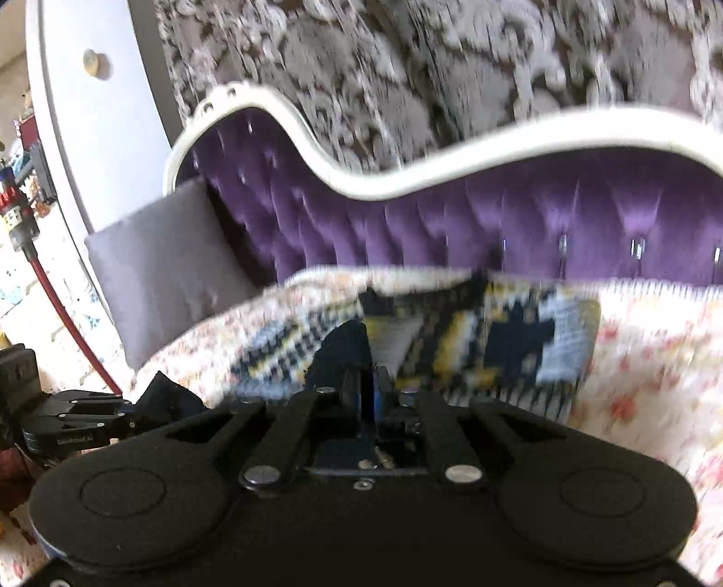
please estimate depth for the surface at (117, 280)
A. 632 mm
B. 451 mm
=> A
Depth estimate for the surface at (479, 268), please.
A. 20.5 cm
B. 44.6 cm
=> B
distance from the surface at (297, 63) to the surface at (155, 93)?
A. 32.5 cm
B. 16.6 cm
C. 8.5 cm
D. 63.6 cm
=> D
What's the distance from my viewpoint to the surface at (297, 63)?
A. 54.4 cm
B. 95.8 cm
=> A
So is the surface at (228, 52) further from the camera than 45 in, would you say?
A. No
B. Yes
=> A
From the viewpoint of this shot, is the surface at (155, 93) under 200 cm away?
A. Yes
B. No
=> A
